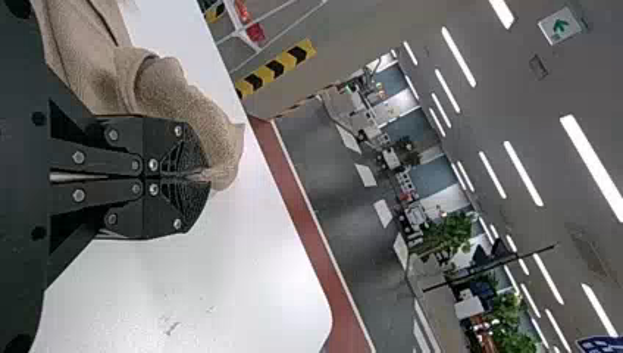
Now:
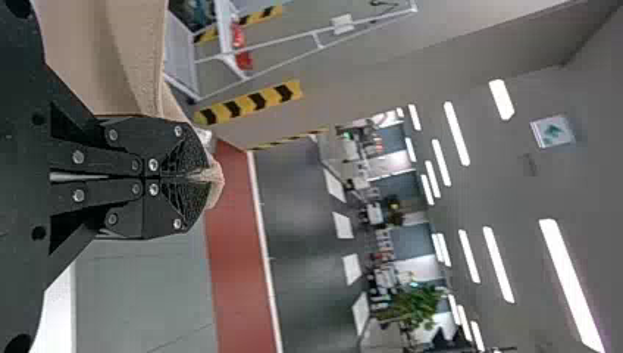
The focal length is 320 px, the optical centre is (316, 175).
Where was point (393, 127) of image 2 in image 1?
[389, 69]
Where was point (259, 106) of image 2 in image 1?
[277, 73]
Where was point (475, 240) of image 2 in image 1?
[495, 158]
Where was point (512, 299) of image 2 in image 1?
[541, 203]
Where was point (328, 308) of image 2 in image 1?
[373, 249]
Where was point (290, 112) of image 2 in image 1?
[306, 72]
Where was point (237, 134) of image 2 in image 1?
[260, 106]
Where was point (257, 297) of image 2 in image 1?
[316, 247]
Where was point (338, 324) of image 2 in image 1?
[385, 262]
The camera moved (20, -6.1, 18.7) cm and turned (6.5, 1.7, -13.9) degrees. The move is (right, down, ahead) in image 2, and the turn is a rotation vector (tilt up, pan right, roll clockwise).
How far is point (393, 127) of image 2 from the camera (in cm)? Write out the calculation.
In image 1: (389, 69)
Lens distortion: small
Corrected for the turn = (389, 69) rotated by (-6.5, -1.7, 13.9) degrees = (396, 127)
Parallax in x = 396 - 393 = 3 px, too small to triangulate
Depth by eye ~ 1191.4 cm
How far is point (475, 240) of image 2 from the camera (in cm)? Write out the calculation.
In image 1: (495, 158)
Lens distortion: small
Corrected for the turn = (495, 158) rotated by (-6.5, -1.7, 13.9) degrees = (479, 236)
Parallax in x = 479 - 475 = 4 px, too small to triangulate
Depth by eye ~ 673.1 cm
